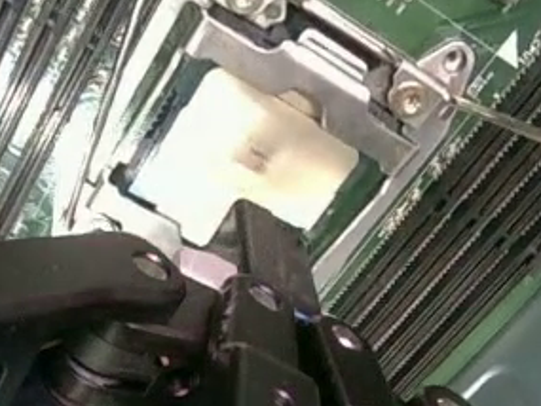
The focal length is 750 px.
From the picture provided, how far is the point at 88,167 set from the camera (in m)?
0.192

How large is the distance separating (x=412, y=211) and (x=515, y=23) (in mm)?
51

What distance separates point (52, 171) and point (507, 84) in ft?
0.378

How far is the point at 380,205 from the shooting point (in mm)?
202

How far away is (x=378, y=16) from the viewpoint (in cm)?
18.3

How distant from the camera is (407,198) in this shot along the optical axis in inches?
7.96

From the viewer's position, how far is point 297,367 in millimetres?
110

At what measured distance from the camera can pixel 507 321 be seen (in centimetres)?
22.0

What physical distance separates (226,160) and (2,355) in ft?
0.344

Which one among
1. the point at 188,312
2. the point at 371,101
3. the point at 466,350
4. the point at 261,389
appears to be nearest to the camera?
the point at 261,389

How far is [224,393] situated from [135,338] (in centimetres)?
2.1

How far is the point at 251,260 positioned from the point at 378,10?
75mm

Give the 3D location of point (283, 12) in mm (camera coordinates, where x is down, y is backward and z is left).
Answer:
(-43, -179, -3)

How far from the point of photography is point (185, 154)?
0.186 metres

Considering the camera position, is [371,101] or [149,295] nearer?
[149,295]

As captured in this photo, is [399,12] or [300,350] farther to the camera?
[399,12]

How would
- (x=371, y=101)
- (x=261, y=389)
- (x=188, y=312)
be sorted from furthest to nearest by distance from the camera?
(x=371, y=101) → (x=188, y=312) → (x=261, y=389)

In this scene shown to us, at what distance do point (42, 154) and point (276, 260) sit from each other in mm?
78

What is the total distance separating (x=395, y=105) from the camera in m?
0.186

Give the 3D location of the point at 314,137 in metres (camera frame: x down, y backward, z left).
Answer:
(-0.015, -0.186, -0.010)

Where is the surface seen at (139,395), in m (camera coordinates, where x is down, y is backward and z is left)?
(0.028, -0.108, 0.019)

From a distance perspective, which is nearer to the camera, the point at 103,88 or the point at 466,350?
the point at 103,88

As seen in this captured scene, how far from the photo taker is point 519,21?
0.609 feet
